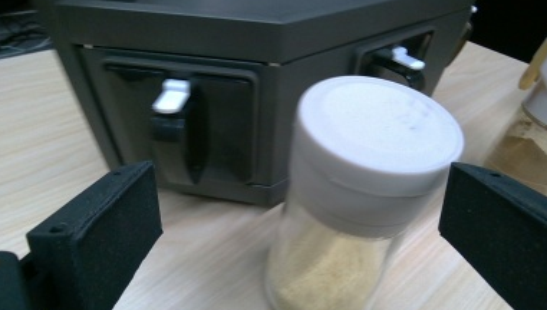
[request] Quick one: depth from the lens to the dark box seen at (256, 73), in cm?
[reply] around 14.9 cm
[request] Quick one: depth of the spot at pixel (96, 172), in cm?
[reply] around 23.7 cm
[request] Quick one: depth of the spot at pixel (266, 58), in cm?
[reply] around 14.4 cm
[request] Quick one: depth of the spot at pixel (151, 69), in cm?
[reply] around 15.4 cm
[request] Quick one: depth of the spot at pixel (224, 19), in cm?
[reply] around 13.7 cm
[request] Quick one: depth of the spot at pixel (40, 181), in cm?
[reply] around 22.4 cm
